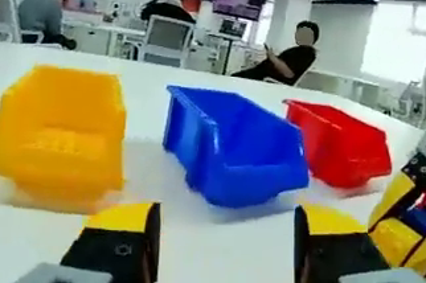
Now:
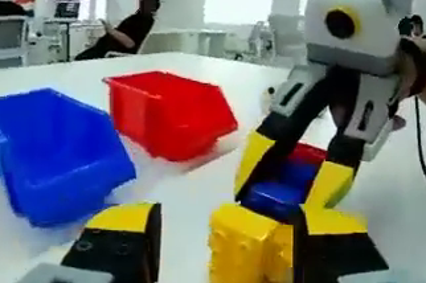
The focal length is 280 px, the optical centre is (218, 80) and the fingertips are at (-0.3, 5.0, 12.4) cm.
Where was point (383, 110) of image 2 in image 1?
out of view
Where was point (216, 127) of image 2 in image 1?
[374, 167]
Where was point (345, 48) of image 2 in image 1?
out of view
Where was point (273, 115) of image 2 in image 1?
[418, 156]
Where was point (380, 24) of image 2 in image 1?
out of view
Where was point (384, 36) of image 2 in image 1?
out of view
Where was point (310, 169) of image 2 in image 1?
out of view
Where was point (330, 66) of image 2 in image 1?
out of view
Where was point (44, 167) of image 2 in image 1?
[230, 155]
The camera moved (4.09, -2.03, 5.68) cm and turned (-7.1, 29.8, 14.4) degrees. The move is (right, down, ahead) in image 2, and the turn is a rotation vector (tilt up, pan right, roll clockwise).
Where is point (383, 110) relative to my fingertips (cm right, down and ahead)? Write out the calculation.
Match in image 1: out of view, so can't triangulate
Estimated depth ~ 17.0 cm
Right of the camera ~ 11.5 cm
Down from the camera ~ 2.1 cm
Offset = (right, down, depth) - fingertips = (11.5, 2.1, 17.0) - (-0.3, 5.0, 12.4) = (11.8, -2.9, 4.6) cm
Would closing now pinch that exact spot? no
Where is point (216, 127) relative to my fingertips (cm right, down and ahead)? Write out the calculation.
Match in image 1: (374, 167)
Lens distortion: too large to triangulate
Estimated depth ~ 35.3 cm
Right of the camera = (x - centre x) * depth / focal length = (216 - 218) * 35.3 / 280 = -0.3 cm
Down from the camera = (y - centre y) * depth / focal length = (127 - 80) * 35.3 / 280 = 5.9 cm
Offset = (right, down, depth) - fingertips = (-0.3, 5.9, 35.3) - (-0.3, 5.0, 12.4) = (0.0, 0.9, 22.9) cm
Would closing now pinch that exact spot? no
